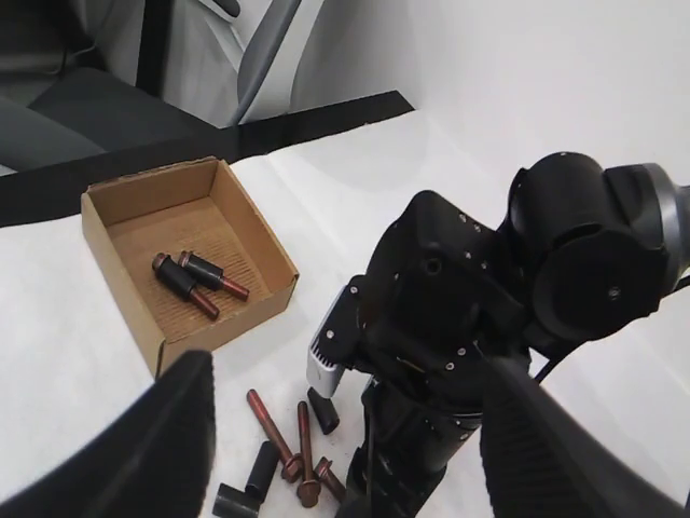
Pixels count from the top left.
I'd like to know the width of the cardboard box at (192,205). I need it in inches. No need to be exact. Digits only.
5
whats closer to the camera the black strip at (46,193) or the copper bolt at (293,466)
copper bolt
